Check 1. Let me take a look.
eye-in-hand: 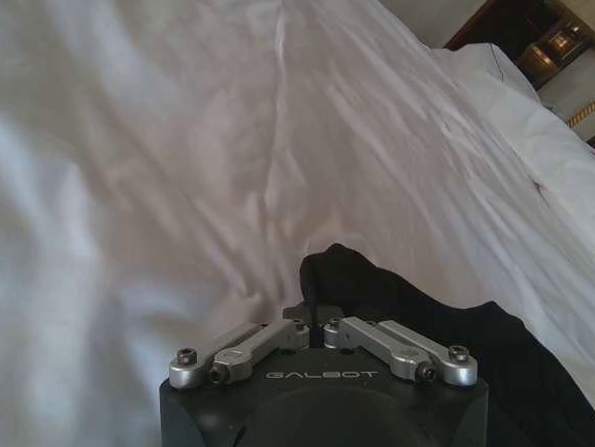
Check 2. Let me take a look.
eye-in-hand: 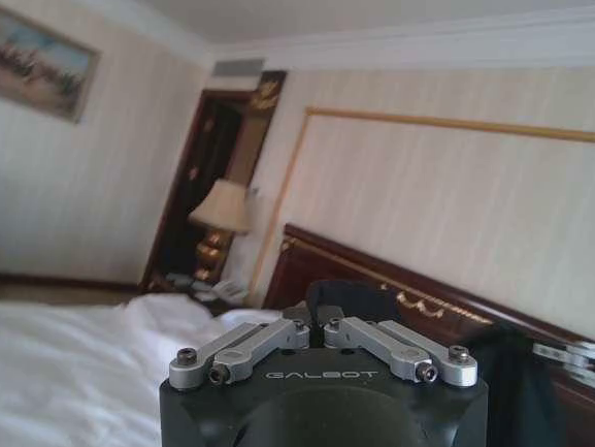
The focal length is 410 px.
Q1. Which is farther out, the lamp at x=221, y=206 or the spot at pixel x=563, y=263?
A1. lamp at x=221, y=206

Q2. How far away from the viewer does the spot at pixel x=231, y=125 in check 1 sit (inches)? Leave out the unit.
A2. 12.6

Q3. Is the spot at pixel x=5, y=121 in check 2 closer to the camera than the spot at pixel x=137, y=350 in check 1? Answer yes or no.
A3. no

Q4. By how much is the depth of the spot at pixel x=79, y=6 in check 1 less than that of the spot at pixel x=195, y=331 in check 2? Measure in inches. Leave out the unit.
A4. 54.0

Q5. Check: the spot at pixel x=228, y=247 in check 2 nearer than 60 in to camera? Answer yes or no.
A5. no

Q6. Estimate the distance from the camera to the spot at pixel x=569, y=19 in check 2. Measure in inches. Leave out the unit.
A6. 71.1

